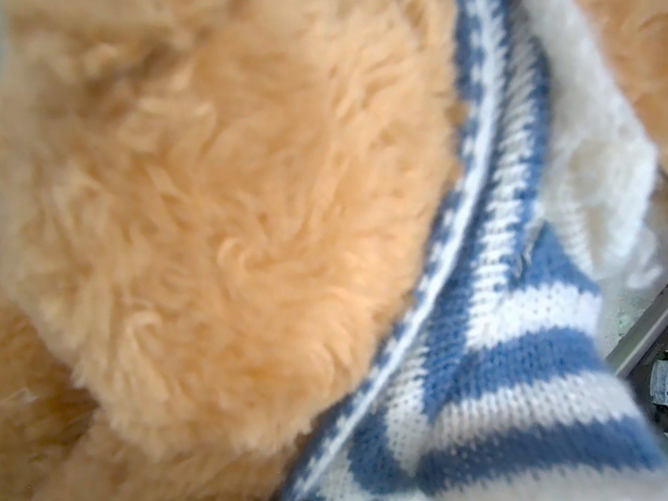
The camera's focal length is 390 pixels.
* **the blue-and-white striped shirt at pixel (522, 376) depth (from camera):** 7 centimeters
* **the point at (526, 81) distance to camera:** 7 centimeters
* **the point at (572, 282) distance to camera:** 8 centimeters
